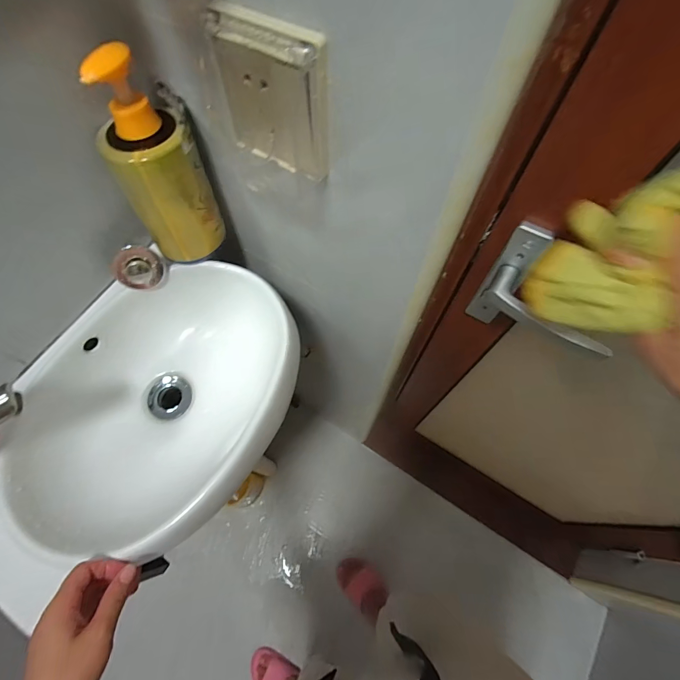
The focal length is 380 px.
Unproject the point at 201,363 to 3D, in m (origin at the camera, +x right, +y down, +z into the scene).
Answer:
(-0.195, 0.032, 0.515)

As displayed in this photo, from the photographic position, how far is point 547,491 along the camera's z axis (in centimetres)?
124.6

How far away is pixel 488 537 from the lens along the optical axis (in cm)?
120.6

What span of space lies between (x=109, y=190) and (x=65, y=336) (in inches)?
7.40

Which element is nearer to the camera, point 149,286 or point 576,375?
point 149,286

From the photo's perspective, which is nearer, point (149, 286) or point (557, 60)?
point (557, 60)

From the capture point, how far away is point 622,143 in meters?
0.287

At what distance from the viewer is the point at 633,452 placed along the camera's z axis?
1.031 m

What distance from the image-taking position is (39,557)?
366mm

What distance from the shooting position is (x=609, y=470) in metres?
1.095

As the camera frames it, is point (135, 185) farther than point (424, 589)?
No

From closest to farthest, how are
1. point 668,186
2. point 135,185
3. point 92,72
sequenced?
point 668,186, point 92,72, point 135,185

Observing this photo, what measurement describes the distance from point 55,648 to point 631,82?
0.571 m

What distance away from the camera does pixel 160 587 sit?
1082mm

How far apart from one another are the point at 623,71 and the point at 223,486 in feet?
1.564

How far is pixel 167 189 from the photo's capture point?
38.1cm

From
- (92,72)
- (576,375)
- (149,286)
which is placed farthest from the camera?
(576,375)

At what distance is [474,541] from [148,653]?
974 millimetres

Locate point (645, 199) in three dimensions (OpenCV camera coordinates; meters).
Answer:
(0.207, -0.097, 0.266)

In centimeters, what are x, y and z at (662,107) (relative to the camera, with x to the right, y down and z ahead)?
(21.6, -15.8, 26.1)

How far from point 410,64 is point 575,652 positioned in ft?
4.698

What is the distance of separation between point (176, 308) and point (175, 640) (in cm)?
107.5

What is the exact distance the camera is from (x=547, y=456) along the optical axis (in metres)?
1.228
